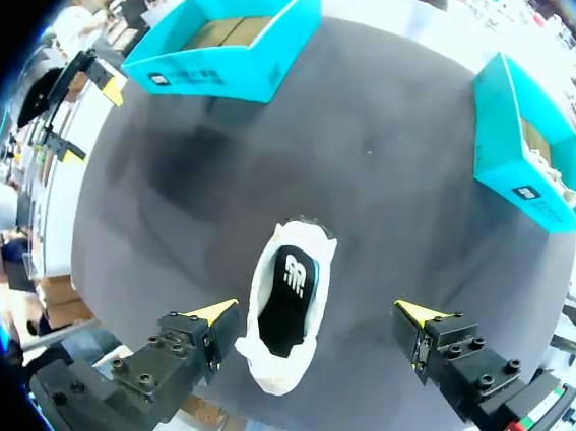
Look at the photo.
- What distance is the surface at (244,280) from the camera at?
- About 13.1 in
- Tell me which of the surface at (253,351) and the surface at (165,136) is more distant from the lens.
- The surface at (165,136)
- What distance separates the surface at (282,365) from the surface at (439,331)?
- About 9.7 in
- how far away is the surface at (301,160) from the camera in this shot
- About 13.3 in
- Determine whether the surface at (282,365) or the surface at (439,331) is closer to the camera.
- The surface at (439,331)
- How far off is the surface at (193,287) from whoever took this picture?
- About 13.6 in
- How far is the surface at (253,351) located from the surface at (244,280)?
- About 4.9 in
